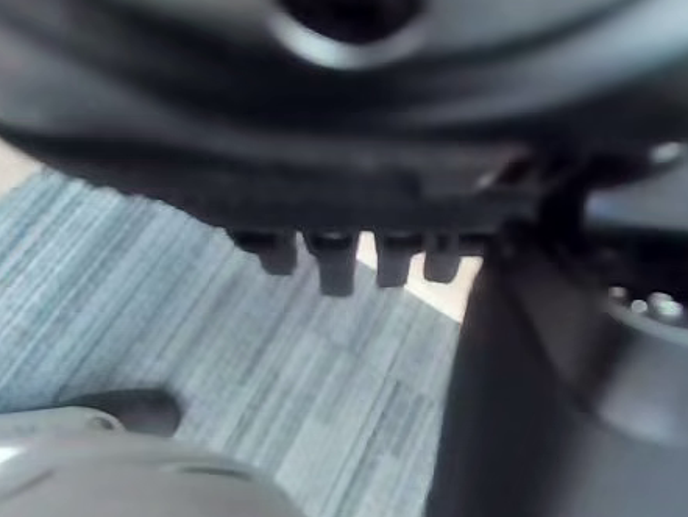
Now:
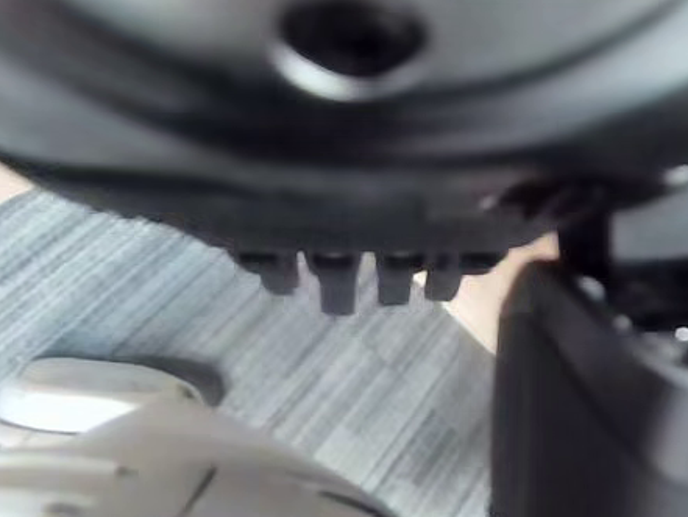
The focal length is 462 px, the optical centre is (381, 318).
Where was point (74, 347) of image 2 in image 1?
[11, 403]
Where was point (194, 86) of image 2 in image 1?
on the gripper
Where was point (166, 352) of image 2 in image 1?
[111, 387]
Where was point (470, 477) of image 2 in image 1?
hidden
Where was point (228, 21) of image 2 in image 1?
moved
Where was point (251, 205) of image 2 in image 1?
on the gripper
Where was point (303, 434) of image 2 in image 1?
[272, 438]
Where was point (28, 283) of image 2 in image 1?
out of view
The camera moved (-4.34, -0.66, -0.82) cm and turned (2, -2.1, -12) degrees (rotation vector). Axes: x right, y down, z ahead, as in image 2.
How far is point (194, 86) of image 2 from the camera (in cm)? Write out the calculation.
In image 1: it moves with the camera, so can't triangulate
Depth by eye ~ 4.4 cm
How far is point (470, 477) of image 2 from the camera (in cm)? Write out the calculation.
In image 1: hidden, so can't triangulate
Depth by eye ~ 62.1 cm
